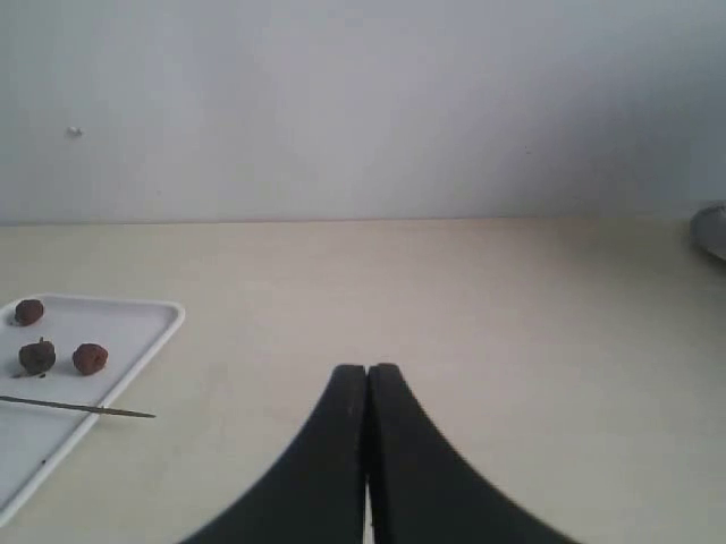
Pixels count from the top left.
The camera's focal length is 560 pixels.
To keep away from the white tray located at (132, 329), should the gripper head left or head right?
Right.
To sit in the horizontal centre of the image, should the thin metal skewer located at (127, 413) move right or left?
Right.
up or down in the image to move the gripper away from the thin metal skewer located at (127, 413)?
Up.
To drag the thin metal skewer located at (127, 413) across to the white tray located at (132, 329), does it go up or down in the image?
Up.
